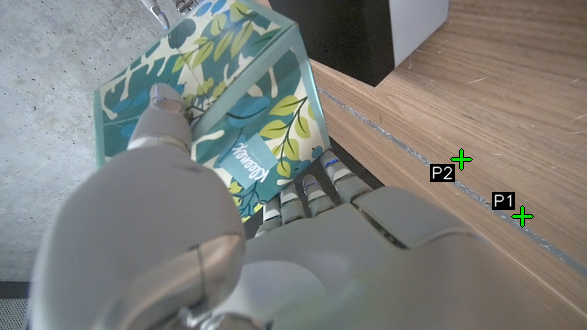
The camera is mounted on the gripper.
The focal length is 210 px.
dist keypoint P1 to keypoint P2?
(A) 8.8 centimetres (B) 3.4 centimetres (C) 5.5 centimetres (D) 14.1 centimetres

A

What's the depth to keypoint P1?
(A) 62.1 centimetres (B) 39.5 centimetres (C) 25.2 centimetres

C

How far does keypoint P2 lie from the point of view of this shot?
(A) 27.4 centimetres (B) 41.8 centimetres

A

